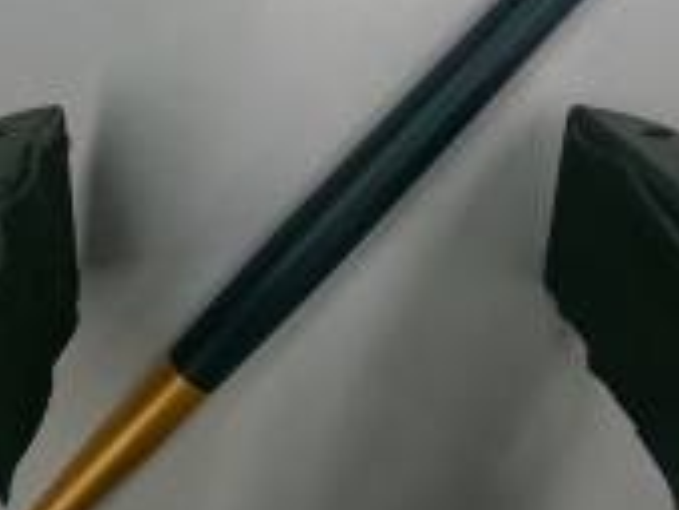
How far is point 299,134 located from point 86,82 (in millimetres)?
27

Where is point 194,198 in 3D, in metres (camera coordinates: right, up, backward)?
(-0.018, 0.007, -0.106)

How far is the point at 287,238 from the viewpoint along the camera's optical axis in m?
0.10

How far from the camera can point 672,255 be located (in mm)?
75

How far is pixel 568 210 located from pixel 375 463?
0.140 feet

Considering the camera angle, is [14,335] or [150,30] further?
[150,30]

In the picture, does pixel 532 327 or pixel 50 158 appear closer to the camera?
pixel 50 158

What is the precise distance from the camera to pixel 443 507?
0.12m

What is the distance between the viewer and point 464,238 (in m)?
0.11

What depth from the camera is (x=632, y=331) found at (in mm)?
83

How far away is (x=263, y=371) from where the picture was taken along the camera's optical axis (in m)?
0.11

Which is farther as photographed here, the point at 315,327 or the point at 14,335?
the point at 315,327

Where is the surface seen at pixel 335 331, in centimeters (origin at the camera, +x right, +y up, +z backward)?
(-0.1, -0.9, -11.1)

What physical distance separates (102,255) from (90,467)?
2.8cm

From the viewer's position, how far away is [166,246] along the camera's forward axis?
108mm

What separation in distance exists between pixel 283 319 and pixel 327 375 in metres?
0.01

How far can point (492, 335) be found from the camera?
0.365 ft

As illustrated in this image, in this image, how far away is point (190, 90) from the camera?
0.338 ft

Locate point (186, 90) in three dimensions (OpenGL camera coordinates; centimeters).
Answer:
(-1.9, 2.0, -10.3)

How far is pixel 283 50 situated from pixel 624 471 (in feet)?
0.22

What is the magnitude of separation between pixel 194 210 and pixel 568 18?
5.0 cm
